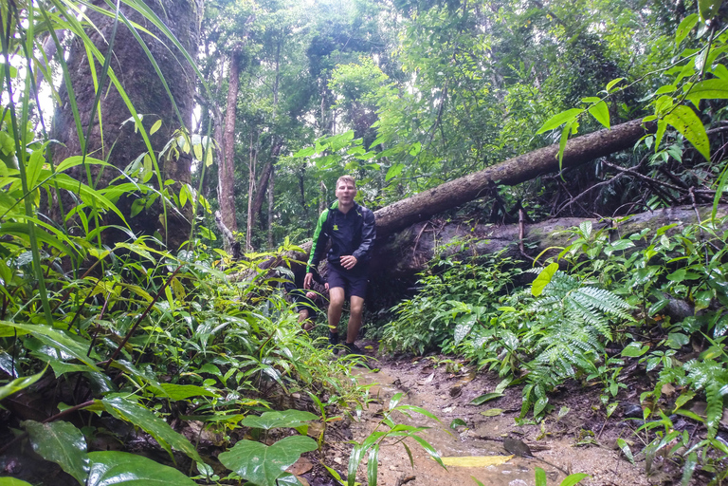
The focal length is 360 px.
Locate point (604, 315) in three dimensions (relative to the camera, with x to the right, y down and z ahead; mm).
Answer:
(1502, 453, 2227)

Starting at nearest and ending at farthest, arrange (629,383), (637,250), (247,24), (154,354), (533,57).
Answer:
(154,354) < (629,383) < (637,250) < (533,57) < (247,24)

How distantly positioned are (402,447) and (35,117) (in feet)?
9.86

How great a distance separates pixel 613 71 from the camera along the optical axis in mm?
4934

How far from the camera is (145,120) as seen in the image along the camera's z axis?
2221 mm

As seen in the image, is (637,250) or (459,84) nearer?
(637,250)

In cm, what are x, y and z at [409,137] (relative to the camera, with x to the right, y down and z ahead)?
(77, -182, 612)

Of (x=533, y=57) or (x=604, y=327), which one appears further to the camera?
(x=533, y=57)

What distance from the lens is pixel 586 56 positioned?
504 cm

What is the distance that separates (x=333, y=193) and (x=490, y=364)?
598cm

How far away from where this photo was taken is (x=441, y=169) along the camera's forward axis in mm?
6055

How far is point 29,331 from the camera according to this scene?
24.7 inches

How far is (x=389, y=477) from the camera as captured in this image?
1.39 metres

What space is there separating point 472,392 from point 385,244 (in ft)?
10.4

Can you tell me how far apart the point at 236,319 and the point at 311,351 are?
0.74 m

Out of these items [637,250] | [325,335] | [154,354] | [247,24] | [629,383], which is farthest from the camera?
[247,24]

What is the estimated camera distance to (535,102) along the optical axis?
564cm

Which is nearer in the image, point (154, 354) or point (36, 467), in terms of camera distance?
point (36, 467)

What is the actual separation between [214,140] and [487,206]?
4407mm

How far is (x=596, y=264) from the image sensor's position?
2377 mm

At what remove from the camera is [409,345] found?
3.85m

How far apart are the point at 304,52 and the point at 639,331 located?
1949 cm

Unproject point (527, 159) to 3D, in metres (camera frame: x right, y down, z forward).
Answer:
(2.18, -1.10, 4.74)
